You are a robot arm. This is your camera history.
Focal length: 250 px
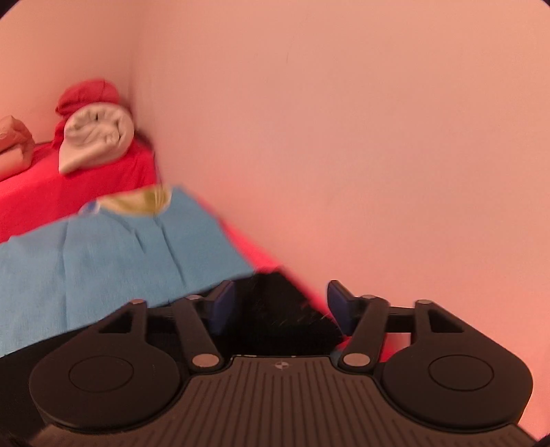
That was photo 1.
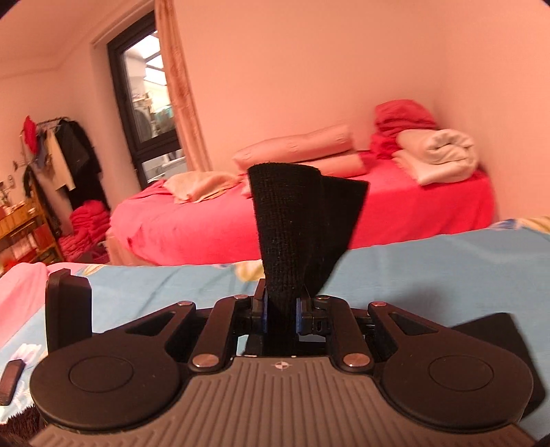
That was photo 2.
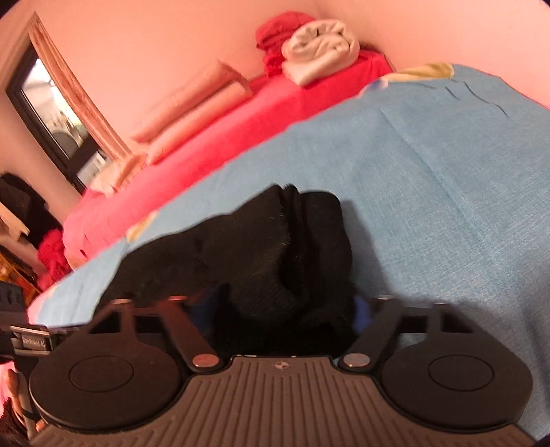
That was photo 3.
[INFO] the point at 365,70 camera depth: 68.2 cm
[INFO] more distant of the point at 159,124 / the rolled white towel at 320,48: the point at 159,124
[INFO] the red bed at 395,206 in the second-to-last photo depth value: 76.8 cm
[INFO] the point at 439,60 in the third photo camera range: 41.1 cm
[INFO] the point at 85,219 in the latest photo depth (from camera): 103.8 cm
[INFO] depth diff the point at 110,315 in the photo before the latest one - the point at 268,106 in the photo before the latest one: -86.8 cm
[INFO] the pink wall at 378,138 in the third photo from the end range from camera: 21.0 cm
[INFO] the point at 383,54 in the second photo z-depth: 107.1 cm
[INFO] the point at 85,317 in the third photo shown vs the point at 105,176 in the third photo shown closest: the point at 85,317 in the third photo shown
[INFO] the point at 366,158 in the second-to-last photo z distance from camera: 114.9 cm
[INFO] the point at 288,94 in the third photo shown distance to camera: 73.0 cm
